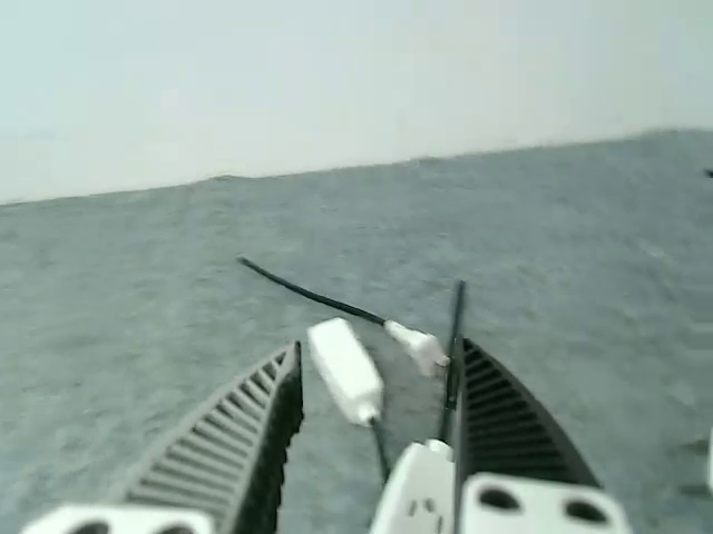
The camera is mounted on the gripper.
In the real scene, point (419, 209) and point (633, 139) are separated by 21.6cm, point to point.
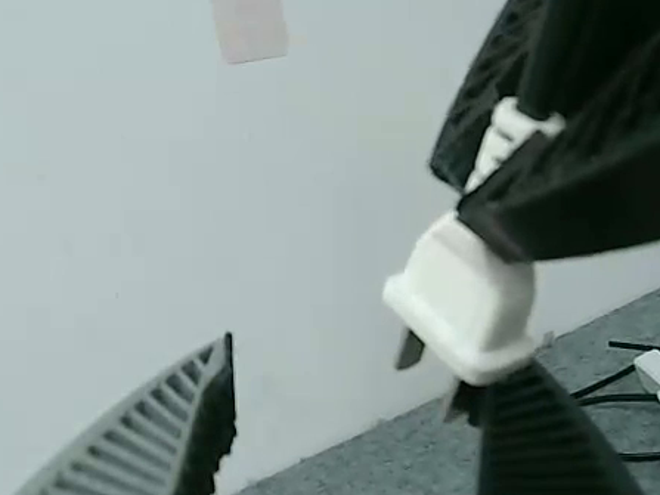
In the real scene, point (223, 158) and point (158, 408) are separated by 43.7cm, point to point.
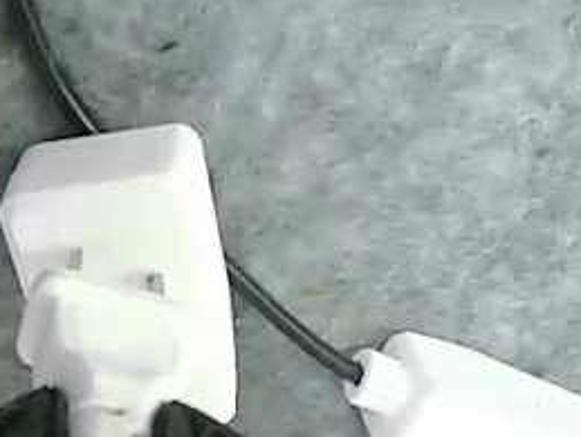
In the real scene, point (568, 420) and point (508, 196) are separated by 4.4cm, point to point.
